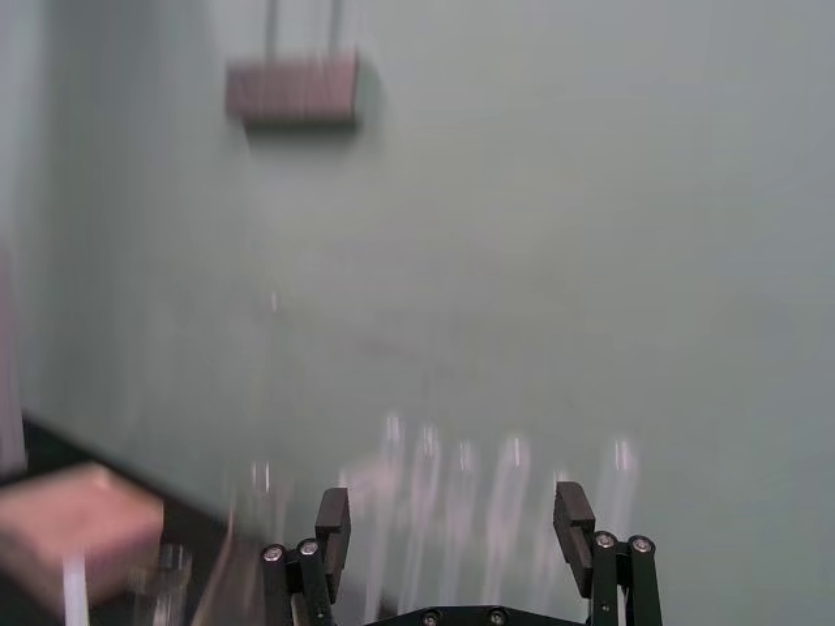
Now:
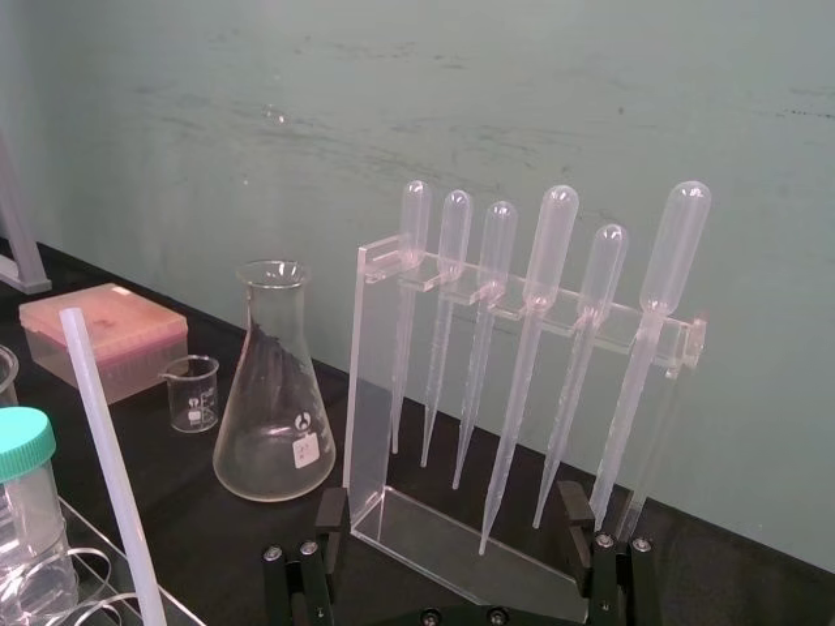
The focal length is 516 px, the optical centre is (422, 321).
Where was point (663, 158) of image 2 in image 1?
[617, 356]
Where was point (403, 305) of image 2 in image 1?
[378, 529]
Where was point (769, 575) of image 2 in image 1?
out of view
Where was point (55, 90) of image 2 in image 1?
[66, 262]
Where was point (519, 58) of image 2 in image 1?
[488, 265]
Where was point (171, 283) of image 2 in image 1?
[146, 447]
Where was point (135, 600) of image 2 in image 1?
out of view
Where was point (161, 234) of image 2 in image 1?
[143, 397]
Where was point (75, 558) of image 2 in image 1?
out of view
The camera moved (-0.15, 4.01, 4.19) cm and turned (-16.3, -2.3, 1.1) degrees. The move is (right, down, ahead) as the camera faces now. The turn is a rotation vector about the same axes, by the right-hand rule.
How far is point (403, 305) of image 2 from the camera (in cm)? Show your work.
In image 1: (378, 529)
Lens distortion: small
Without the rotation = (378, 529) rotated by (16.3, 2.3, -1.1) degrees = (404, 372)
Shift in y = 372 − 305 = 67 px
Pixels from centre = 372 − 321 = 51 px
Depth = (focal length × move down − pixels from centre × move ahead) / shift = (516 × 4.01 − 51 × 4.19) / 67 = (2069.16 − 213.69) / 67 = 1855.47 / 67 = 27.7 cm
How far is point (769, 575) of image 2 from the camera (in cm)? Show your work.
In image 1: out of view, so can't triangulate
Depth by eye ≈ 33.2 cm
